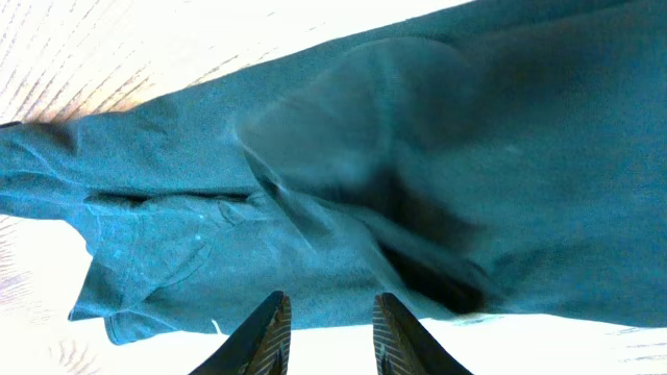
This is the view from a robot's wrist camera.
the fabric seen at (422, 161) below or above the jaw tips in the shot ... above
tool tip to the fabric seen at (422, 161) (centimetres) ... 7.8
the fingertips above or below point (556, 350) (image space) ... above
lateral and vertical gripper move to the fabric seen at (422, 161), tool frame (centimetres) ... 3.9 to the right, then 2.1 up
